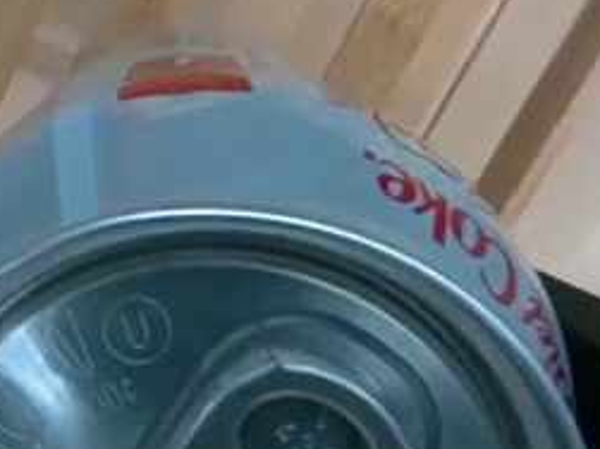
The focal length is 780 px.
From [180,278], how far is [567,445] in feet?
0.12

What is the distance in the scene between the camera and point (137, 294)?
0.06 meters

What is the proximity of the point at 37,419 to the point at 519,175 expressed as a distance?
15.5 cm

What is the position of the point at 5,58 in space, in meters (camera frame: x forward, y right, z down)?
(0.174, -0.070, -0.039)

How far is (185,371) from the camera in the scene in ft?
0.20

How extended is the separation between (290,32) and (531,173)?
64 millimetres

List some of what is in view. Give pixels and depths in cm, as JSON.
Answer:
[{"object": "Coke", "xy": [206, 411], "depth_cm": 6.0}]

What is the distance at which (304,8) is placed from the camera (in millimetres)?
180

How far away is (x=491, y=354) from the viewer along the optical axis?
0.07 metres

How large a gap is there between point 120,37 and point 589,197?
4.52 inches

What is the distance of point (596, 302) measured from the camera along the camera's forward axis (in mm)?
92

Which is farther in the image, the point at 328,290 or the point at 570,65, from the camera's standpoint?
the point at 570,65

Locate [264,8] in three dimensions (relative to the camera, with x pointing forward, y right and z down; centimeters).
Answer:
(17.9, -0.8, -5.0)

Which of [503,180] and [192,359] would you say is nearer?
[192,359]

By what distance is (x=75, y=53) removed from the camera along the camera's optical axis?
0.18 m

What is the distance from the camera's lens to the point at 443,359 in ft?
0.21

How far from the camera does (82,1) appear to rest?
17.4 centimetres
